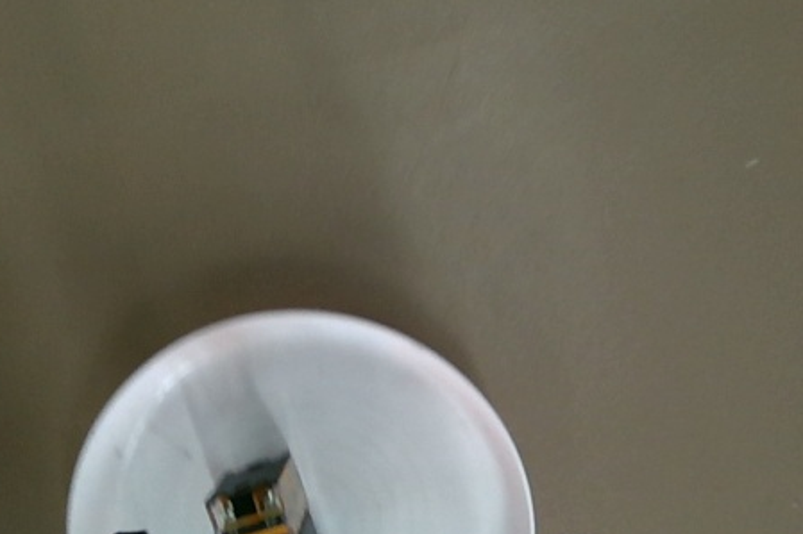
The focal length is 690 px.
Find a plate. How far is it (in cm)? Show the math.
Location: (408, 461)
Edges: (68, 519), (532, 519)
Apparent size = 532 - 68 = 464 px
Physical size ~ 18.4 cm
Distance = focal length * physical size / apparent size = 690 * 18.4 / 464 = 27.4 cm
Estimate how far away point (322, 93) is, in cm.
27.1
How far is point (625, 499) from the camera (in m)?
0.29
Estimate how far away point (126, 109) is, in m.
0.27
